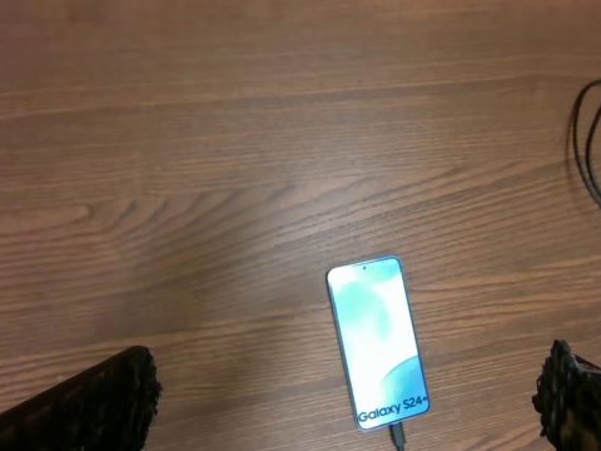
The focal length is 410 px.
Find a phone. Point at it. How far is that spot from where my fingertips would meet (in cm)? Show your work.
Where the fingertips would meet: at (351, 370), depth ~ 9.5 cm
Phone: at (386, 381), depth ~ 39.5 cm
Ahead = object depth - fingertip depth = 39.5 - 9.5 = 30.0 cm
Right of the fingertips ~ 3.1 cm
Down from the fingertips ~ 11.7 cm
Straight-line distance = sqrt(ahead**2 + right**2 + down**2) = sqrt(30.0**2 + 3.1**2 + 11.7**2) = 32.3 cm
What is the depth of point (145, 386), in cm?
9.1
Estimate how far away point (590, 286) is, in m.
0.463
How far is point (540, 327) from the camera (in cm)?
44.5
